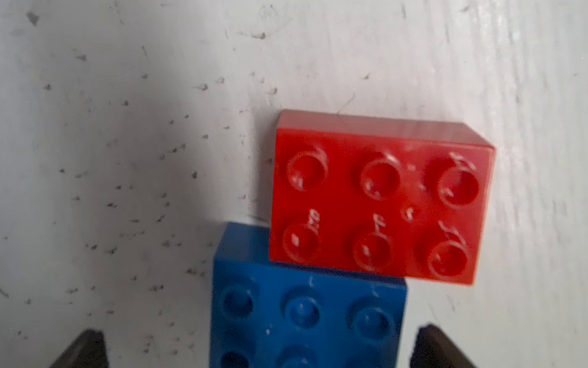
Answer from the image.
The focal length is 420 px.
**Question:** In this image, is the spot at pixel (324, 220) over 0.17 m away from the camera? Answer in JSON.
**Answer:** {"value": false}

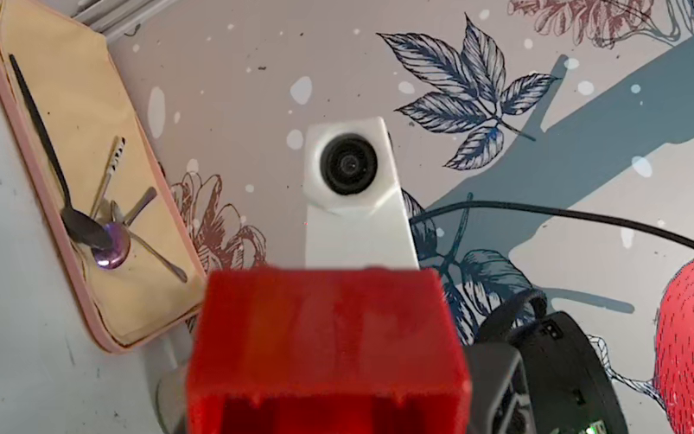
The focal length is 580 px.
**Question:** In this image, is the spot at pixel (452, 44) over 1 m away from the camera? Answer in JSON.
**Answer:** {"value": false}

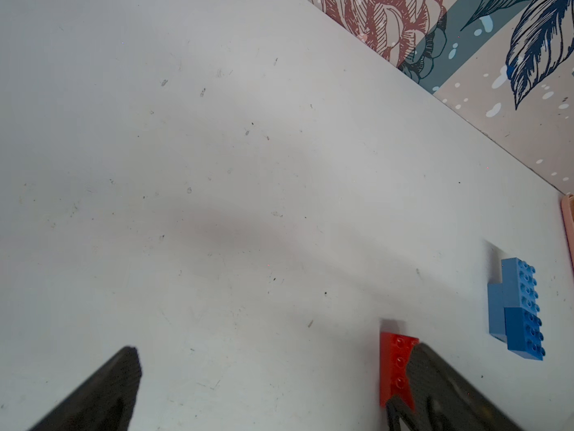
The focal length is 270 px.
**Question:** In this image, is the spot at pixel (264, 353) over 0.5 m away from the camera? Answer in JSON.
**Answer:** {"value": false}

